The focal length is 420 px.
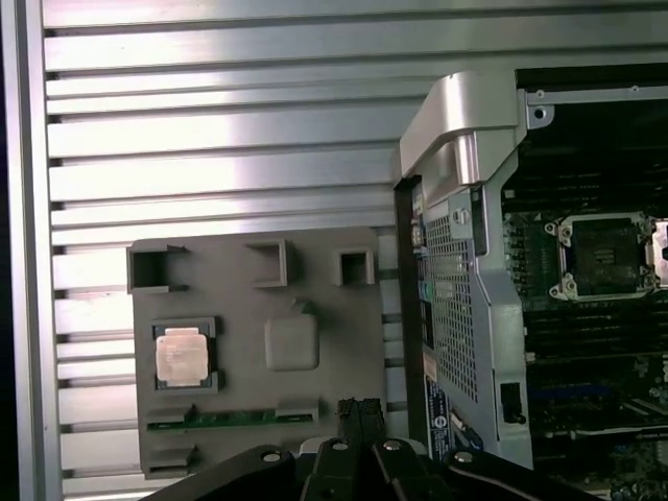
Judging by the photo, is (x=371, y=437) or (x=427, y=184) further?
(x=427, y=184)

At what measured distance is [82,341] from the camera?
36.8 cm

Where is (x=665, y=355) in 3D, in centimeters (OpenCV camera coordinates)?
(29.1, 8.8, 35.8)

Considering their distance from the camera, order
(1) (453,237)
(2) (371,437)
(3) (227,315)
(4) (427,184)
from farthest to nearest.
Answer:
(3) (227,315) > (4) (427,184) > (1) (453,237) > (2) (371,437)

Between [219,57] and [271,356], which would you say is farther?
[219,57]

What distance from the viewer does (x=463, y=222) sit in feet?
0.726

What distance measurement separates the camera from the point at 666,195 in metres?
0.358

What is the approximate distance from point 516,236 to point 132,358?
1.166 feet

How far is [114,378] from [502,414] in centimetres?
32.5

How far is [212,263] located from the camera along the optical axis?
1.202ft

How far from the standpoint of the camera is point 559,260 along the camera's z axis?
1.162 feet

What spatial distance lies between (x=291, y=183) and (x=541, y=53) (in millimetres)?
263

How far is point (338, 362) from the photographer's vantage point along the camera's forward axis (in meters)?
0.366

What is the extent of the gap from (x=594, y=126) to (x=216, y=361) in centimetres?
33.8

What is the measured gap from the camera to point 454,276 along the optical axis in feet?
0.854

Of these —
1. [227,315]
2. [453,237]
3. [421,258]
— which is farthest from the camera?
[227,315]

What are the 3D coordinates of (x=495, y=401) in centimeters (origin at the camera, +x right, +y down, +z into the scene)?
(8.2, 7.3, 20.6)

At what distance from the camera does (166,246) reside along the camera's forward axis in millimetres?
328

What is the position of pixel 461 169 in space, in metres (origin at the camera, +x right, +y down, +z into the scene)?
(0.068, -0.045, 0.217)

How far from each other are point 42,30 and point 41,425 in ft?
1.177

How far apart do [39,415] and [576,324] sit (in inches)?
18.91

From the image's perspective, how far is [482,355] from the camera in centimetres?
21.8

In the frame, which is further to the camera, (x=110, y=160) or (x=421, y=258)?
(x=110, y=160)
